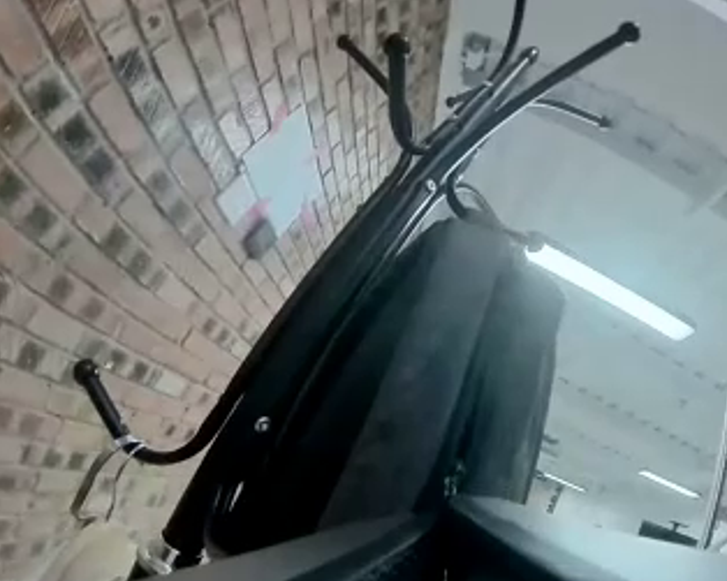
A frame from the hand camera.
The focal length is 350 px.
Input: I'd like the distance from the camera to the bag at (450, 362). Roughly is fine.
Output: 139 millimeters.
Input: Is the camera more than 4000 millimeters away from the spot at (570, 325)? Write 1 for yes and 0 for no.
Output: 0
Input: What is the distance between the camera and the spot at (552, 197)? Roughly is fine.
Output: 1922 millimeters.
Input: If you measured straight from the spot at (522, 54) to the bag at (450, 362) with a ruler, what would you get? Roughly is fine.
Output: 557 millimeters.
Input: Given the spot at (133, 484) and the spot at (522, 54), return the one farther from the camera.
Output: The spot at (133, 484).
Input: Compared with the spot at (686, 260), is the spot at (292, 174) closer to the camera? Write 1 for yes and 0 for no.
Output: 1
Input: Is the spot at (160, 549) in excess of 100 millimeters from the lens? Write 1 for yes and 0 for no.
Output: 1
